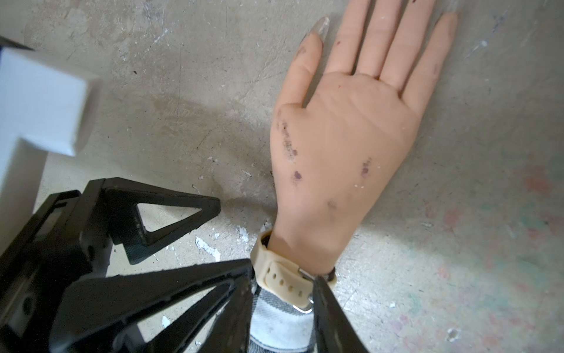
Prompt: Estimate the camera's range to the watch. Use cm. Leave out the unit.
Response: 11.3

